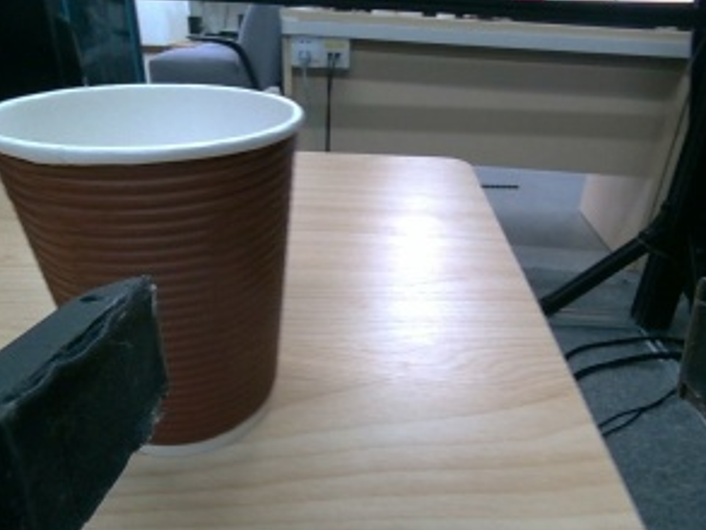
Depth-wise, of the spot at (369, 492) and the spot at (531, 386), the nearer is the spot at (369, 492).
Taking the spot at (143, 128) as the reference, the spot at (675, 150) is farther away by 130.7 centimetres.
Of the spot at (34, 160) and the spot at (285, 150), nearest the camera position is the spot at (34, 160).
Measured in 3D, the distance from the cup seen at (150, 254) to the spot at (675, 150) is 173.3 centimetres.
